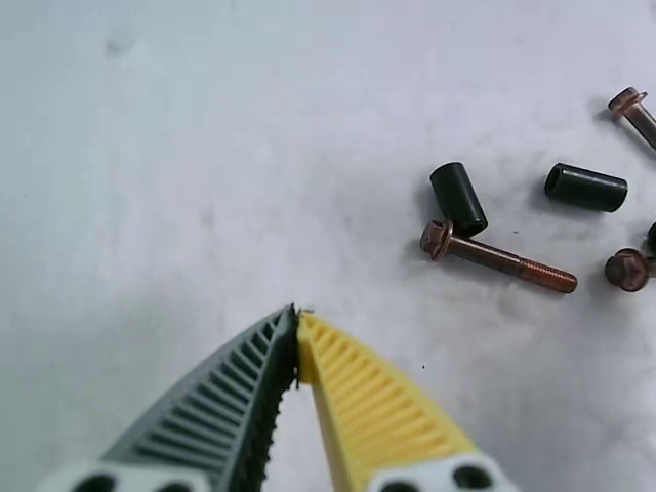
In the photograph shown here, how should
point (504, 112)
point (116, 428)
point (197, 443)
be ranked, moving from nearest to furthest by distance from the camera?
point (197, 443) → point (116, 428) → point (504, 112)

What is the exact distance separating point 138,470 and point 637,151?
11.17 inches

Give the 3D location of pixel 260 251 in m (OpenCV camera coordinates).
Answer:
(-0.032, 0.003, 0.216)

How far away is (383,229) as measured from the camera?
22.5 centimetres

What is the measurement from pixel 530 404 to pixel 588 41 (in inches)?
9.15

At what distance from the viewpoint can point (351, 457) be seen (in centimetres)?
8.6

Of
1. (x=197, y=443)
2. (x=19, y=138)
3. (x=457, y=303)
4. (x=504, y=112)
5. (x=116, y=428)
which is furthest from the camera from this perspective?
(x=504, y=112)

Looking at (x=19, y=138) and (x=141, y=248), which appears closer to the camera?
(x=141, y=248)

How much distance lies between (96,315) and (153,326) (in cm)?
2.5

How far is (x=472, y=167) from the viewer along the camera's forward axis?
244mm

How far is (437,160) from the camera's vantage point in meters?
0.24

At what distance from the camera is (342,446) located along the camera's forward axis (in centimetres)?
8.9

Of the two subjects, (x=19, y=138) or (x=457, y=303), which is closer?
(x=457, y=303)

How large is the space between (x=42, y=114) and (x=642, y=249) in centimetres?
31.2

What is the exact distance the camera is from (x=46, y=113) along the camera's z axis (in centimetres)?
24.1

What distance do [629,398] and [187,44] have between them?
0.29m

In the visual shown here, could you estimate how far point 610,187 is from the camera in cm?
22.6

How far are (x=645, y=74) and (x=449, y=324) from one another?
0.696 feet

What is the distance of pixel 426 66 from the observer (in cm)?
27.4

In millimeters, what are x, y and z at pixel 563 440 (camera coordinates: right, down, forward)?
(95, 79, 190)

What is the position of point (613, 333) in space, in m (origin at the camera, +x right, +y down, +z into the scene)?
(0.129, 0.040, 0.211)

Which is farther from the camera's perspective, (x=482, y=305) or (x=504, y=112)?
(x=504, y=112)

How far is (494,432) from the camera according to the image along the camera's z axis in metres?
0.19
